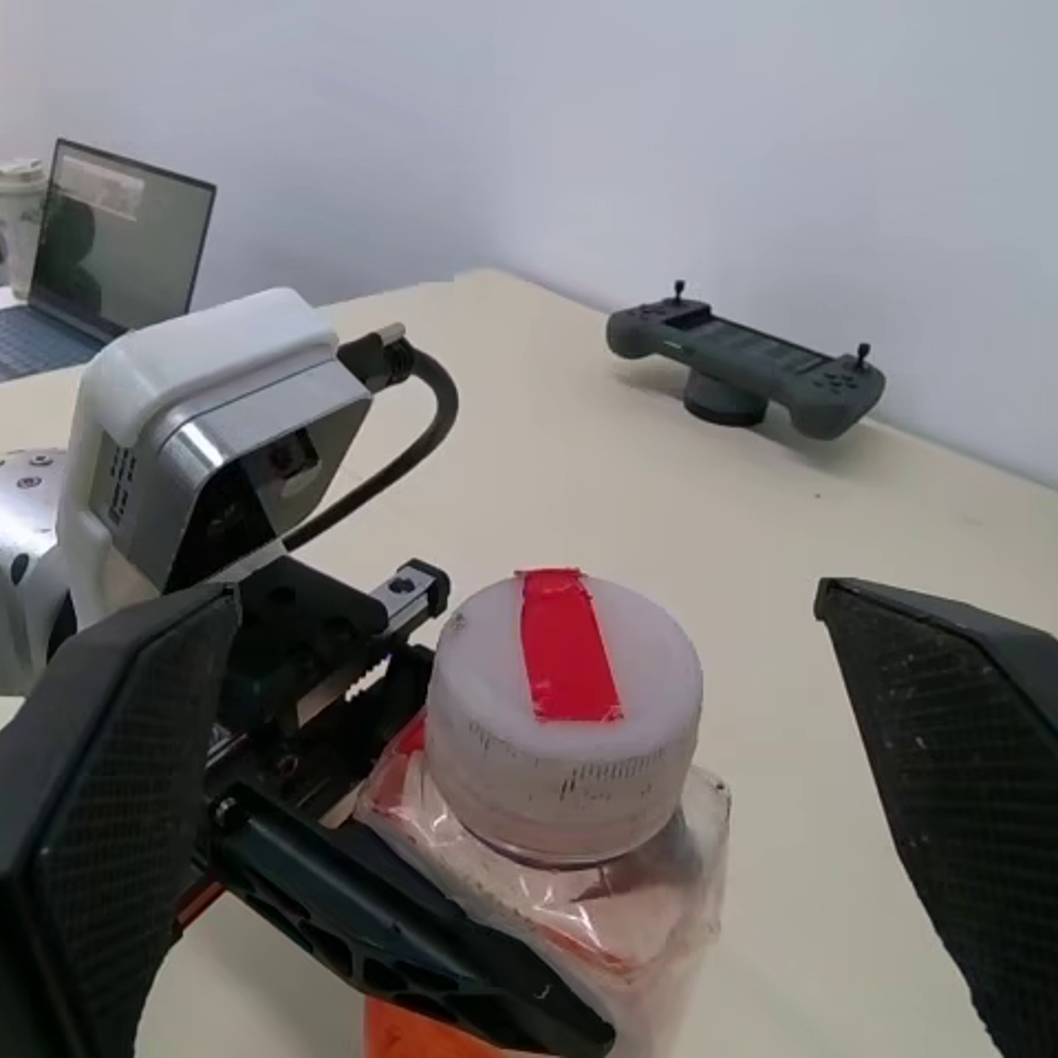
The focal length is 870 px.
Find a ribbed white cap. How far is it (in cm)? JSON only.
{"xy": [565, 717], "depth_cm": 11.2}
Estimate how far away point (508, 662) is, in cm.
12.1
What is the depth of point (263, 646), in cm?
17.7
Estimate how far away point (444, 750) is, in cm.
12.6
